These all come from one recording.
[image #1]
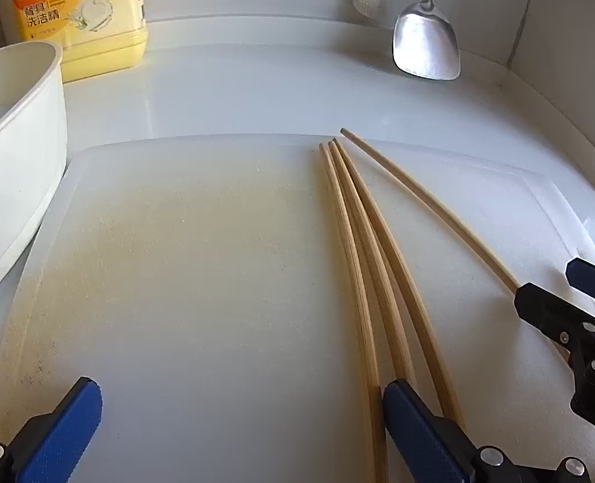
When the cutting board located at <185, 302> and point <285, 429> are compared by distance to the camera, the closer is point <285, 429>.
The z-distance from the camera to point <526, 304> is 142mm.
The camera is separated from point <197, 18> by 347mm.
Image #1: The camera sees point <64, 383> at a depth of 100mm.
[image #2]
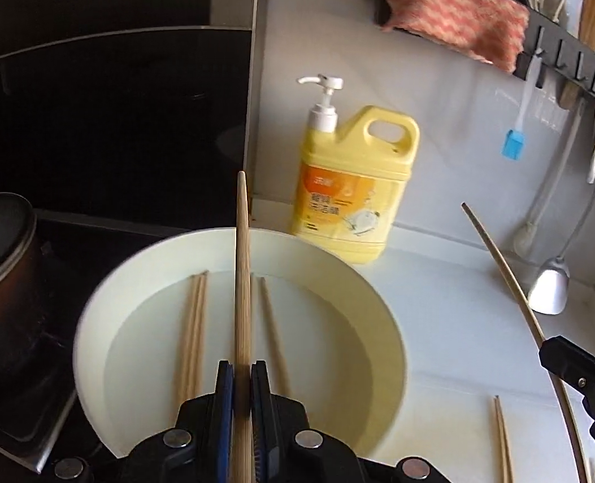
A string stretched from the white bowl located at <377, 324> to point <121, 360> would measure 254mm.
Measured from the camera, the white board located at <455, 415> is 311mm away.
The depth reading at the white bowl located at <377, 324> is 338mm.
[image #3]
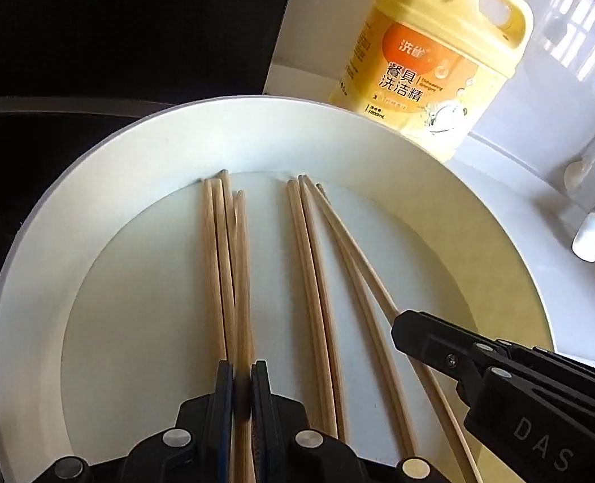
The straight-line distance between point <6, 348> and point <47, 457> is 45mm.
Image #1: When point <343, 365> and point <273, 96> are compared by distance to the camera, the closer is point <343, 365>.
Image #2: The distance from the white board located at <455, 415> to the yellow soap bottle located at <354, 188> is 285mm.
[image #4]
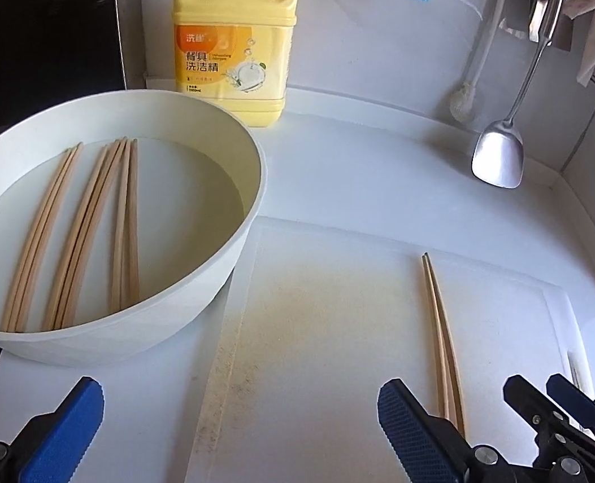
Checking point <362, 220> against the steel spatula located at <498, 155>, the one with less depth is point <362, 220>.
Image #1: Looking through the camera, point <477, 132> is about 305mm away.
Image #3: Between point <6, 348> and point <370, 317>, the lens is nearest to point <6, 348>.
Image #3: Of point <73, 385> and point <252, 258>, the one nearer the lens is point <73, 385>.
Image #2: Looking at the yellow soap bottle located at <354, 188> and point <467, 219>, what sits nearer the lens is the yellow soap bottle located at <354, 188>.
